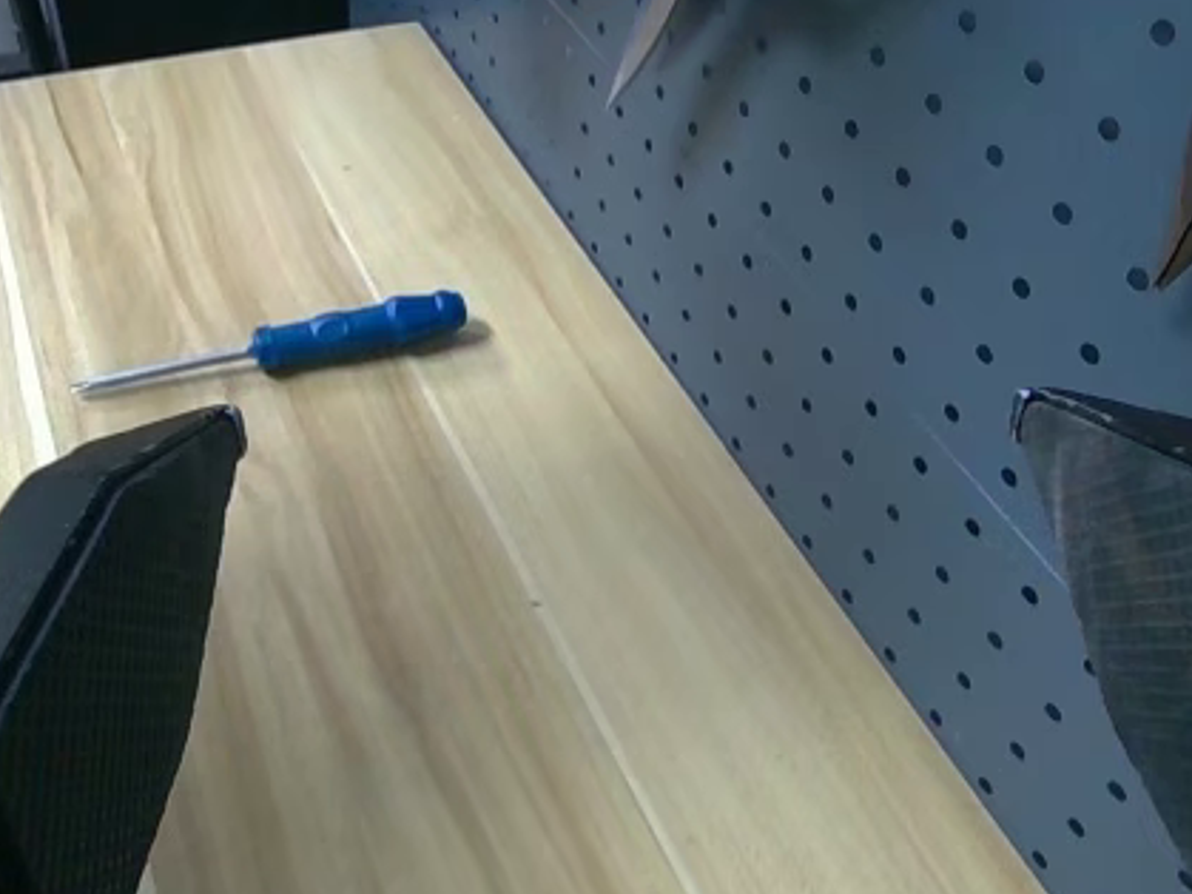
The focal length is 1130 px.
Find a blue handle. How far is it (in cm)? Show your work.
Position in the image: (331, 340)
Endpoints: (255, 354), (463, 309)
Size in the image = √((463 − 255)² + (354 − 309)²) = 213 px
Actual size ≈ 8.4 cm
Distance = focal length × actual size / size in the image = 1130 × 8.4 / 213 = 44.6 cm
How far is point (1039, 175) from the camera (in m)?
0.264
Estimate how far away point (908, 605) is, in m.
0.352
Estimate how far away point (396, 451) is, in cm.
42.3
